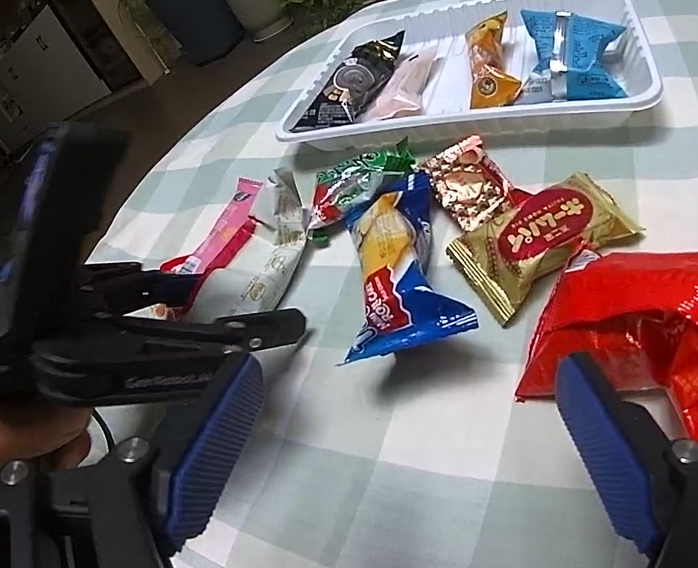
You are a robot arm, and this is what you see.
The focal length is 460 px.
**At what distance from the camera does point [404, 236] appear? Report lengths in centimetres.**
20.1 centimetres.

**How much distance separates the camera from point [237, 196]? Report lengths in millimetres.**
329 millimetres.

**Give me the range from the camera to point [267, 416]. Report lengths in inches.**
8.8 inches.

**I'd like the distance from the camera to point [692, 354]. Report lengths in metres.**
0.108 metres.

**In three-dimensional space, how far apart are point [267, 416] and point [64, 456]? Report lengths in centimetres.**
10.6 centimetres.

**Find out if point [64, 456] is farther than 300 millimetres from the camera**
No.

